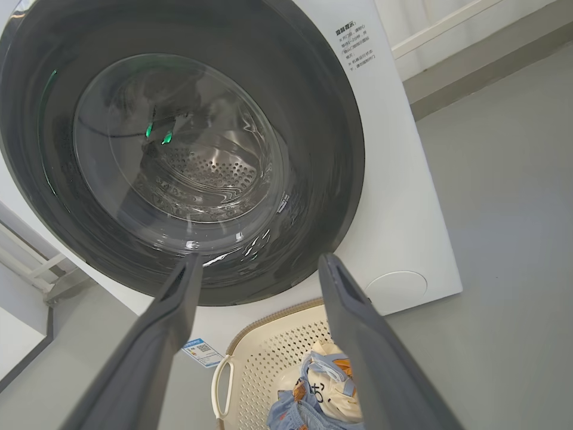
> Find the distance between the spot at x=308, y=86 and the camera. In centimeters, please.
Around 29.8 centimeters
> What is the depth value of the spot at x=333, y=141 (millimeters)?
Around 330 millimeters
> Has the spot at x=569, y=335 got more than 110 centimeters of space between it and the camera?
No
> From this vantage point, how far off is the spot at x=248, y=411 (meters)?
Around 0.492 meters
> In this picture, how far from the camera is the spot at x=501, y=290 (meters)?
Around 0.530 meters
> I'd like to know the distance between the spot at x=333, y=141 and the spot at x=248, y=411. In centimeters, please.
Around 45.9 centimeters
